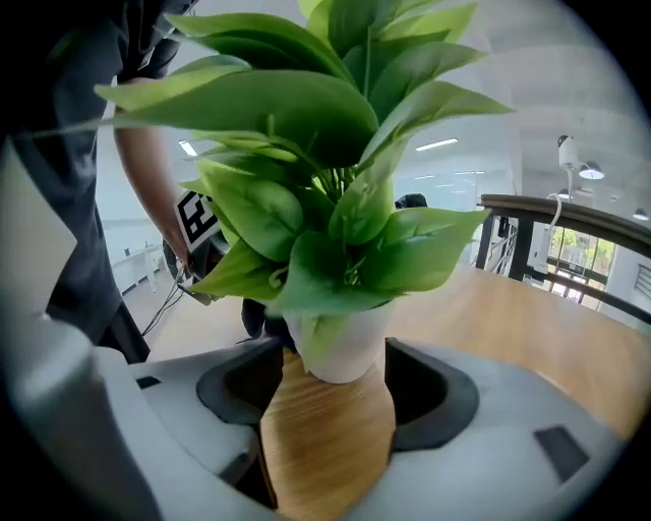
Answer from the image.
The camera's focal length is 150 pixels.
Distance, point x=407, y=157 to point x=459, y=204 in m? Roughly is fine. 2.3 m
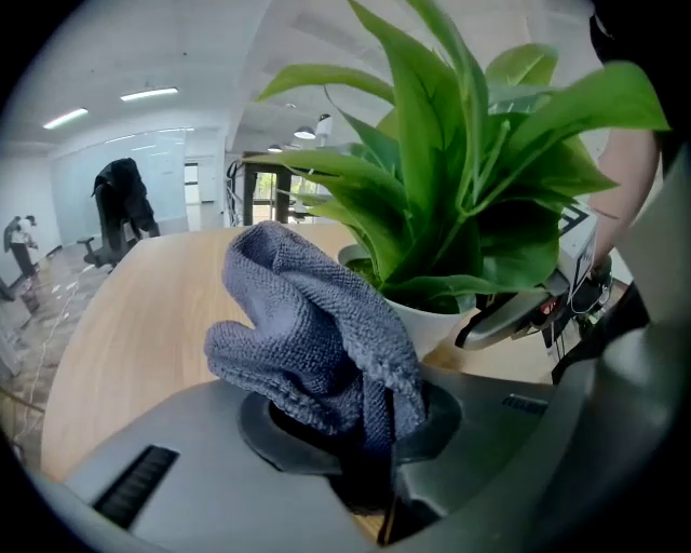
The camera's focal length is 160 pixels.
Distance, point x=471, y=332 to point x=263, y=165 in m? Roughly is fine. 0.8 m
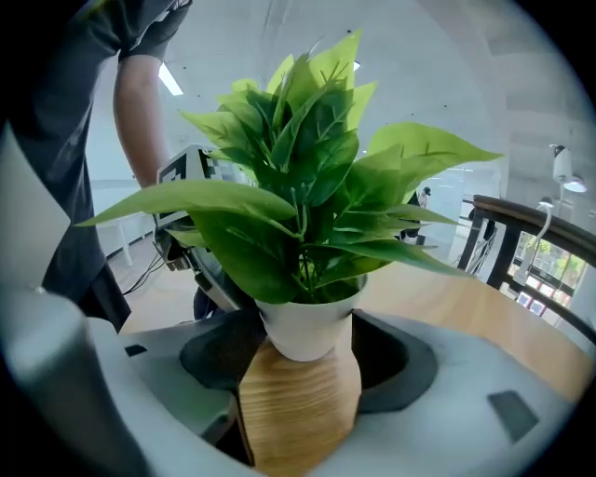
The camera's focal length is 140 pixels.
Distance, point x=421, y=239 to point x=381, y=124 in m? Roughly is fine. 3.4 m
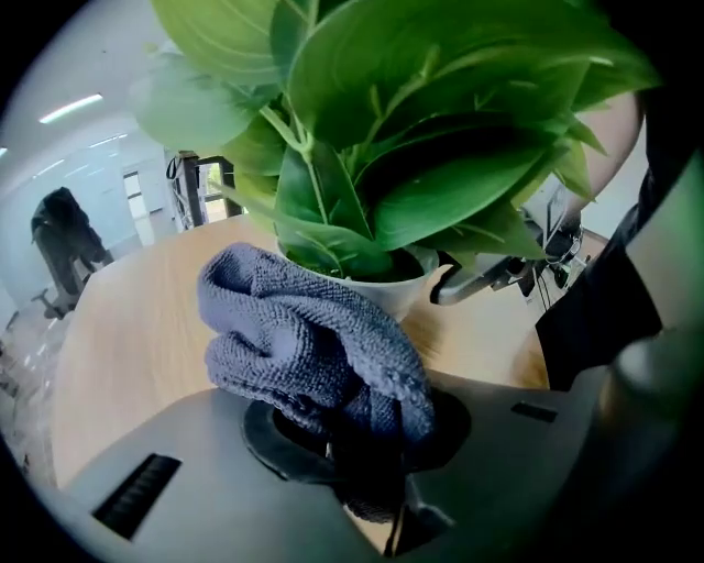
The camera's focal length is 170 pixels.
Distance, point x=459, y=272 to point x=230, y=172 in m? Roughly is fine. 0.8 m
